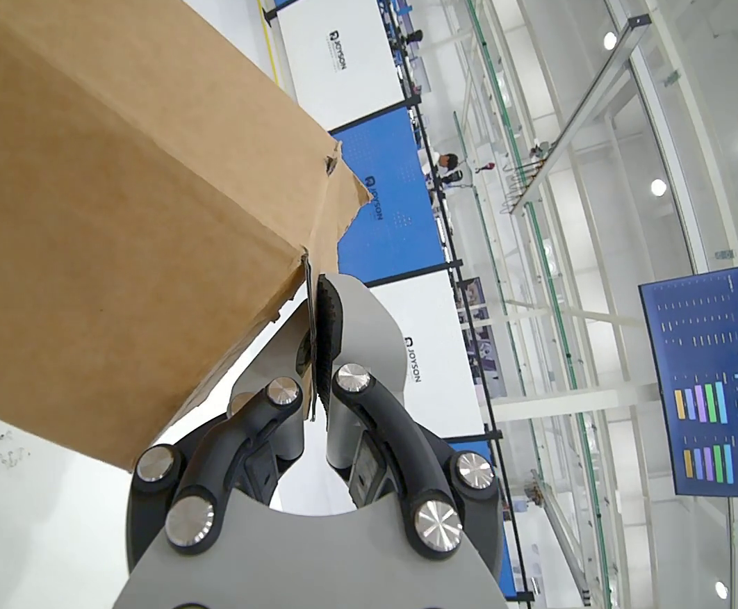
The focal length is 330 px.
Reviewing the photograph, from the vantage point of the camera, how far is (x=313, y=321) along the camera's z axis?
0.110m

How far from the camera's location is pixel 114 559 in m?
0.233

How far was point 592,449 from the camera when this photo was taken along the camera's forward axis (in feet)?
14.383

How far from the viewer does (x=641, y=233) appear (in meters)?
4.254

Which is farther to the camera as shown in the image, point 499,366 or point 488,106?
point 488,106

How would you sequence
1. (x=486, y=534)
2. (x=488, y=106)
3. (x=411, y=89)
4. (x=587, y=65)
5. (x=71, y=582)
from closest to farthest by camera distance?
(x=486, y=534), (x=71, y=582), (x=411, y=89), (x=587, y=65), (x=488, y=106)

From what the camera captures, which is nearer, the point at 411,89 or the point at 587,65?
the point at 411,89

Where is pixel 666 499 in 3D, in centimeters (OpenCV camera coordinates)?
(344.5, 226.9, 404.5)

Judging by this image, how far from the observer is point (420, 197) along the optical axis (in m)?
2.953

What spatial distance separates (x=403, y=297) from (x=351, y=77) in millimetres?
2021

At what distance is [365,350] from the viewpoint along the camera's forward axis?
99 millimetres

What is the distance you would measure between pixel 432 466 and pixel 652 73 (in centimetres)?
512.8

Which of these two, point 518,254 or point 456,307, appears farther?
point 518,254

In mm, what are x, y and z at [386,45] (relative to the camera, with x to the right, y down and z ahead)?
(135, -2222, 2823)

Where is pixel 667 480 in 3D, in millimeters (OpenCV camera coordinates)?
(3414, 2020, 4013)

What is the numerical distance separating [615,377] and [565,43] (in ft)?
13.910

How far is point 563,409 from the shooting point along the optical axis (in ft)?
10.435

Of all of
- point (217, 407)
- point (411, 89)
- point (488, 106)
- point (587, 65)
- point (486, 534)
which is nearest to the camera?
point (486, 534)

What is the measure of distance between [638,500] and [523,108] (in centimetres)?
524.4

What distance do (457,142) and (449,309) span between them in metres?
3.007

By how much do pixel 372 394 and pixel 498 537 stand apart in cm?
3.8

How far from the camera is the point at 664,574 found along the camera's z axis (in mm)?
4074

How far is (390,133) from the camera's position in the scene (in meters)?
2.935
